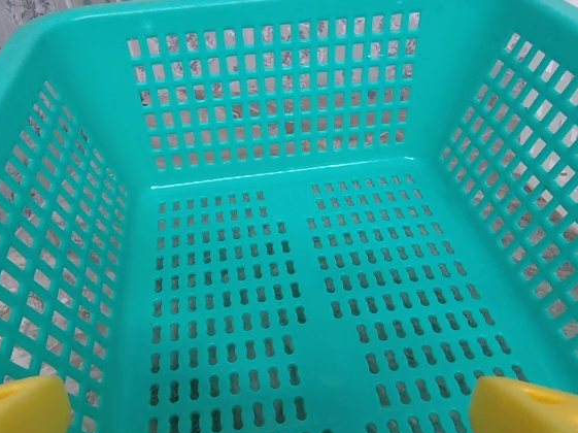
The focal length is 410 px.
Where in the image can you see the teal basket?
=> [267, 170]
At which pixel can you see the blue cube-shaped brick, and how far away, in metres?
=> no blue cube-shaped brick visible
